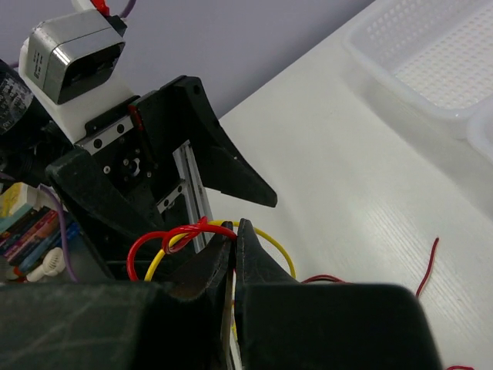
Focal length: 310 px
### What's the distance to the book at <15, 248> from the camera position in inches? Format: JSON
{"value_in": 30.2}

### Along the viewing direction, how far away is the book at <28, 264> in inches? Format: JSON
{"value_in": 30.7}

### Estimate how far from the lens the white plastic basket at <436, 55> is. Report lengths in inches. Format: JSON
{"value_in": 19.1}

